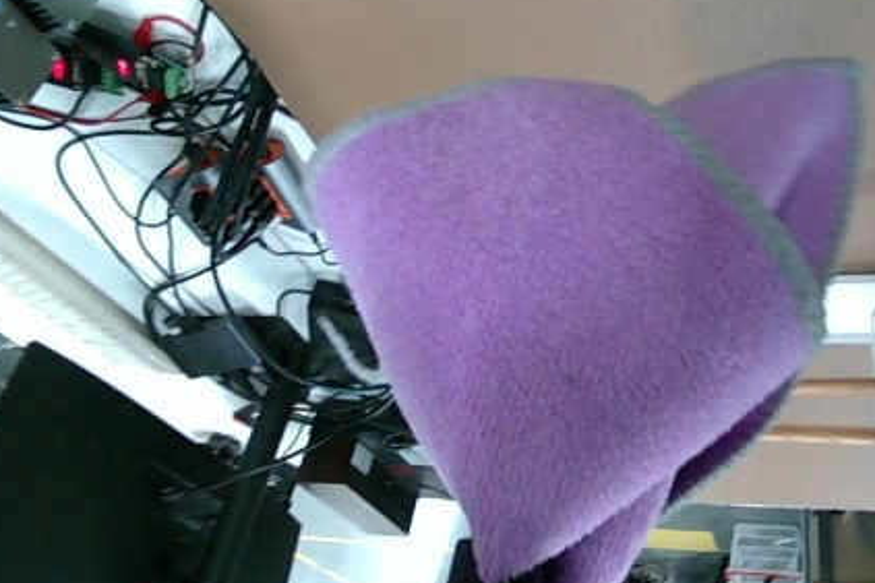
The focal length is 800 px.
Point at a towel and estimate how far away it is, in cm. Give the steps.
Location: (586, 267)
Endpoints: (379, 359), (823, 332)
Span in the image = √((823 - 379)² + (359 - 332)²) = 445 px
Actual span ≈ 8.5 cm
Depth = focal length · actual span / span in the image = 800 · 8.5 / 445 = 15.3 cm
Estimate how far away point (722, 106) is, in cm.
18.4
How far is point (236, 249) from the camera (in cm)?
69.5
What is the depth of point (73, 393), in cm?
75.3
